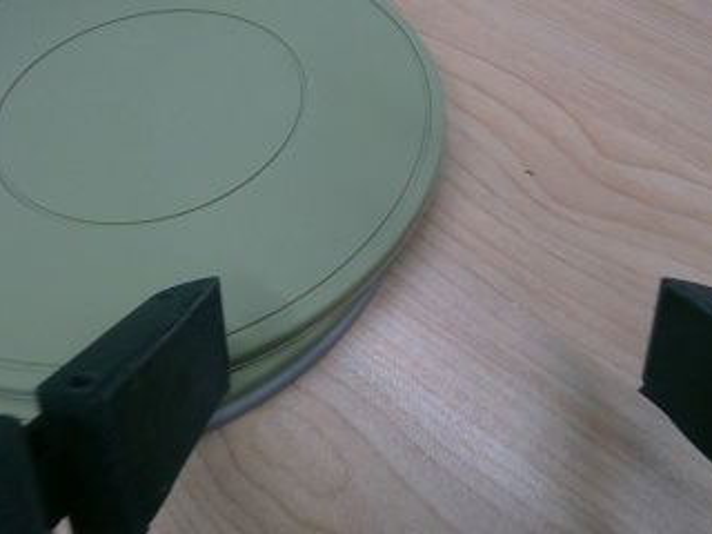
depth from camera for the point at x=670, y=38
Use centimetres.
16.6
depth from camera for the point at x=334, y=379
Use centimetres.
11.3
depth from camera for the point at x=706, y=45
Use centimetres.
16.3
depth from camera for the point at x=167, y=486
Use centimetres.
7.0
